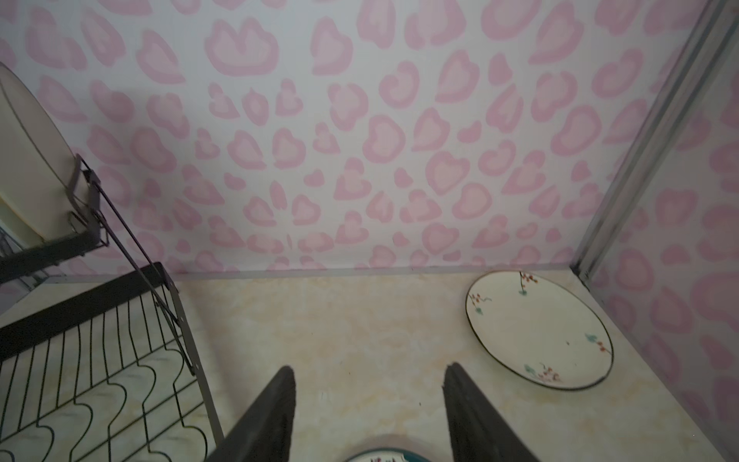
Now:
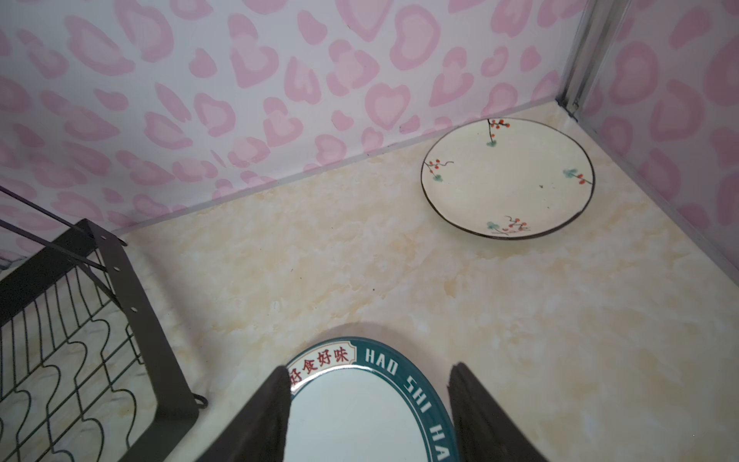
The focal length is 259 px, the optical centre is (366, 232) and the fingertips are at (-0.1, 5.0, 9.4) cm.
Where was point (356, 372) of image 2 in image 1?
out of view
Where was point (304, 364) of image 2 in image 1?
out of view
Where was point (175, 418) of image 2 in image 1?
out of view
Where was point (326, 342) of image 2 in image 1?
[379, 450]
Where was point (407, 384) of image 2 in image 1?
out of view
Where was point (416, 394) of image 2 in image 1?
out of view
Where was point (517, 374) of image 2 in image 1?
out of view
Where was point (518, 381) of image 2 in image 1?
out of view
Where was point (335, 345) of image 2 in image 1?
[387, 455]
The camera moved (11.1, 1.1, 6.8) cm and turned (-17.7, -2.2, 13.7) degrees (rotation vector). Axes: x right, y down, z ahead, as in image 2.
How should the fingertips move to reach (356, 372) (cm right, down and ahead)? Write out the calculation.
In image 1: out of view, so can't triangulate
Depth by eye ≈ 26.4 cm
Right of the camera ≈ -1.1 cm
Down from the camera ≈ 13.3 cm
From the fingertips = (right, down, depth) − fingertips = (-1.1, 13.3, 26.4) − (-0.1, 5.0, 9.4) = (-1.0, 8.3, 17.0) cm
Is that point where the fingertips would close? no
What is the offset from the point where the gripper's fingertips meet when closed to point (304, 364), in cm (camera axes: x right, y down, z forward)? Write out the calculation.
In image 1: out of view, so can't triangulate
Depth by eye ≈ 26.9 cm
Right of the camera ≈ -6.5 cm
Down from the camera ≈ 12.9 cm
From the fingertips = (right, down, depth) − fingertips = (-6.5, 12.9, 26.9) − (-0.1, 5.0, 9.4) = (-6.4, 7.9, 17.5) cm
Is that point where the fingertips would close? no
